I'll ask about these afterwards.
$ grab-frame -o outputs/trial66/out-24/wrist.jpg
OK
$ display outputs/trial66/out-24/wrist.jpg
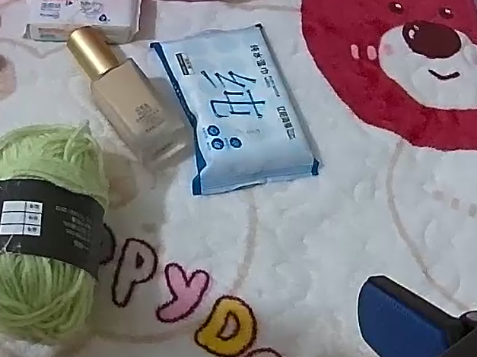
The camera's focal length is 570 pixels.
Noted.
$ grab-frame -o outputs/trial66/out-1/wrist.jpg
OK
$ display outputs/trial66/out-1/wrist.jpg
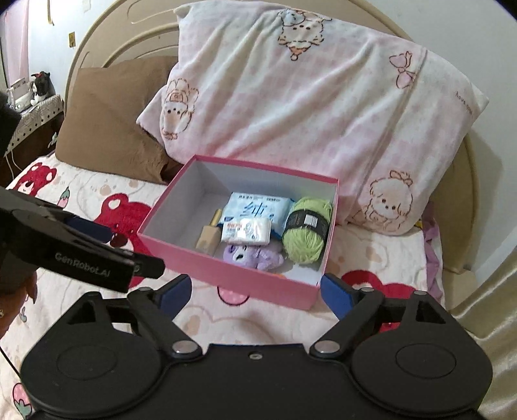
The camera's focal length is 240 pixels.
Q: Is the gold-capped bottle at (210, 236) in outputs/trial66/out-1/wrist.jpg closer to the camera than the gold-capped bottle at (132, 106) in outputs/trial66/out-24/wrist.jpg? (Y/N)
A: N
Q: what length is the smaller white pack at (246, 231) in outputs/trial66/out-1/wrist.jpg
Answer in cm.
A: 8.3 cm
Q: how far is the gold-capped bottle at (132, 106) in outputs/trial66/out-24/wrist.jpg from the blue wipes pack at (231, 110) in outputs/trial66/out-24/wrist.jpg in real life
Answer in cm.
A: 6.5 cm
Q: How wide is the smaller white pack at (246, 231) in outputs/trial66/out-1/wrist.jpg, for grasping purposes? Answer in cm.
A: 4.6 cm
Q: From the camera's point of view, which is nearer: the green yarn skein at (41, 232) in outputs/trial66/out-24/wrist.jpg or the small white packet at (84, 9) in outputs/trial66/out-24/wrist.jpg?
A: The green yarn skein
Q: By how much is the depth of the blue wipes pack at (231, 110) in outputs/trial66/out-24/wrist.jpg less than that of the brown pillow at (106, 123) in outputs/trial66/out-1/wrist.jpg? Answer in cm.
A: 17.4 cm
